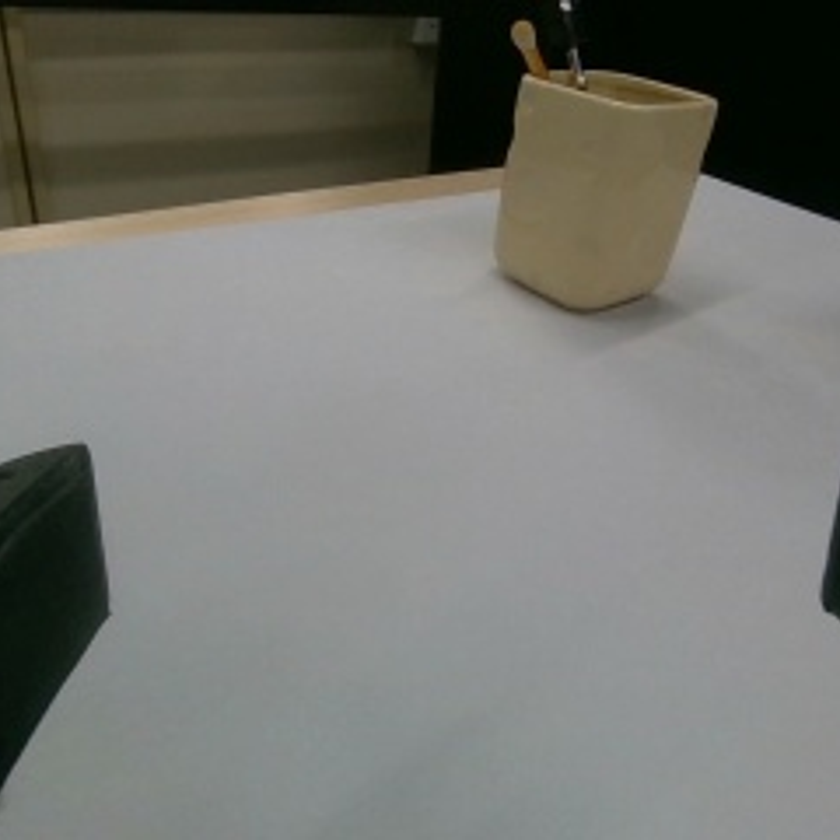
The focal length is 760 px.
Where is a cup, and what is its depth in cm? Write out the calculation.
Location: (607, 148)
Opposite edges: (504, 168), (684, 213)
Apparent span = √((684 - 504)² + (213 - 168)²) = 186 px
Physical span ≈ 9.8 cm
Distance = focal length · physical span / apparent span = 760 · 9.8 / 186 = 40.0 cm
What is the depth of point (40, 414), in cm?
29.2
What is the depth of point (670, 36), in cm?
107.2
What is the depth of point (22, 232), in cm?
49.1
